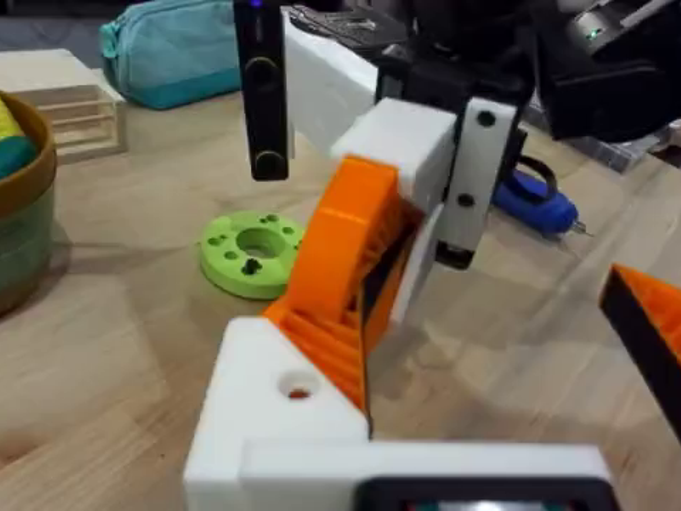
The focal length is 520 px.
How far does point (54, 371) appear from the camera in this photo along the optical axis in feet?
0.999

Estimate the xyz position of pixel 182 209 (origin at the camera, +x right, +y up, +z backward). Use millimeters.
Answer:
(-133, 39, -446)

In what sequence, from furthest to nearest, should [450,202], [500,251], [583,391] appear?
[500,251]
[583,391]
[450,202]

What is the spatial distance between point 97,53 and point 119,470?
1.402 meters

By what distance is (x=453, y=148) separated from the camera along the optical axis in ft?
0.717

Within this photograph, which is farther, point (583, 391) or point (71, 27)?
point (71, 27)

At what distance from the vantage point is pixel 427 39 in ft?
0.769

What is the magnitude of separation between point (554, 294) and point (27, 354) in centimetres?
41.5

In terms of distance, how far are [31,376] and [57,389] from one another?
1.7cm

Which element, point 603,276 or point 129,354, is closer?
point 129,354

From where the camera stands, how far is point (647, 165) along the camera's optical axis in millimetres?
795

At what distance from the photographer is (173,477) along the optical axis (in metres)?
0.272

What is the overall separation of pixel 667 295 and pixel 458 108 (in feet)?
0.354

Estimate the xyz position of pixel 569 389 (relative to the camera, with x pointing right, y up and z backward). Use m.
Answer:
(0.174, -0.102, -0.384)

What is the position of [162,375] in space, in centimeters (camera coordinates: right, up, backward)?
(-10.7, -7.2, -31.7)

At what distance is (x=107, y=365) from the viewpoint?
314 mm

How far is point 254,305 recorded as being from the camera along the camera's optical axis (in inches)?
14.86

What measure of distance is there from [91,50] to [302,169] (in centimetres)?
113.7

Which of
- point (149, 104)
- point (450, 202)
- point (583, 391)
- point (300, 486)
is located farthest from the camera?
point (149, 104)

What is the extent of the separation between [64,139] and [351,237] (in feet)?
1.346

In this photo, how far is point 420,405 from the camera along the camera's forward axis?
0.342m

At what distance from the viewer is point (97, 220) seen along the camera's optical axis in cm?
41.1

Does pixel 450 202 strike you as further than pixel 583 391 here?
No
